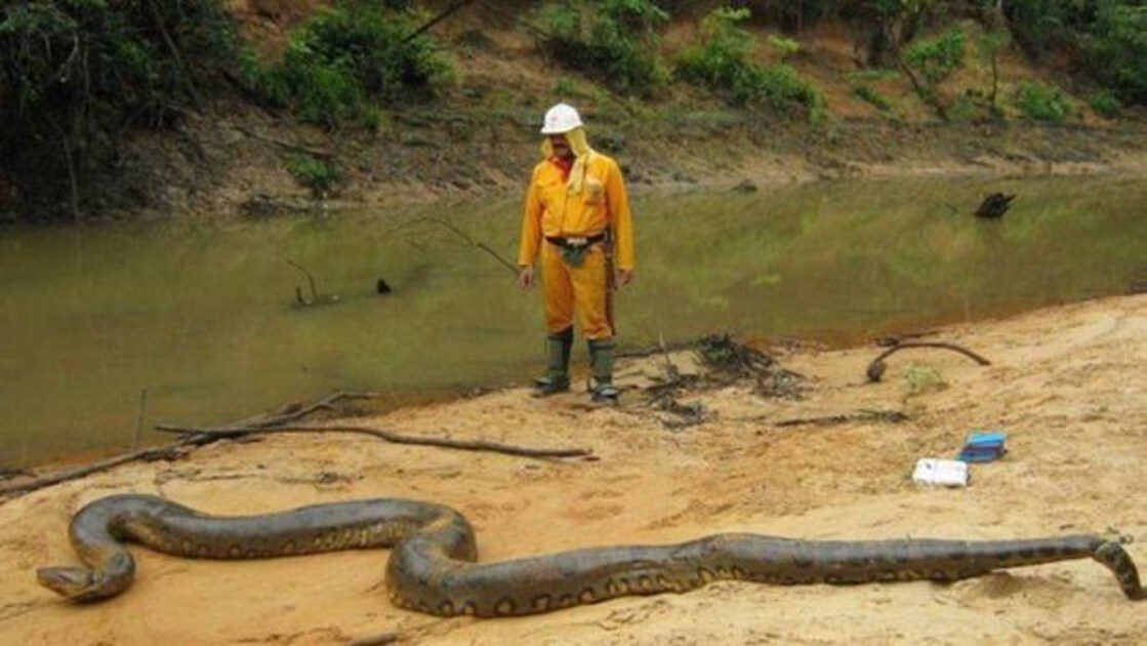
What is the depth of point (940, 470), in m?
7.055
